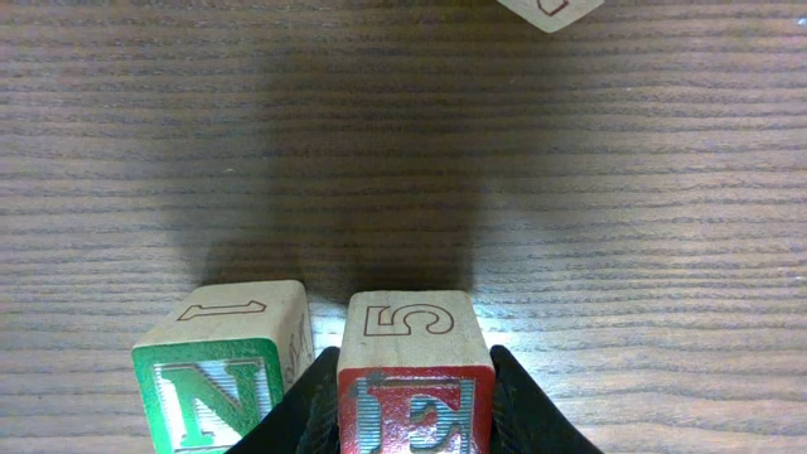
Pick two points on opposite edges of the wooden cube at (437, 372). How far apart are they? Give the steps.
Physical span ≈ 2.9 cm
Endpoints: (338, 372), (493, 372)
Span in pixels = 493 - 338 = 155 px
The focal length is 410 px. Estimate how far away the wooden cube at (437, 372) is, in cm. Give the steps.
Distance from the camera = focal length × physical span / span in pixels = 410 × 2.9 / 155 = 7.7 cm
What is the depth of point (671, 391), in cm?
12.5
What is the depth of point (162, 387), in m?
0.08
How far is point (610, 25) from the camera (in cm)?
9.7
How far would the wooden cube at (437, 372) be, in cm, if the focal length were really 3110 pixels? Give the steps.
Distance from the camera = focal length × physical span / span in pixels = 3110 × 2.9 / 155 = 58.2 cm
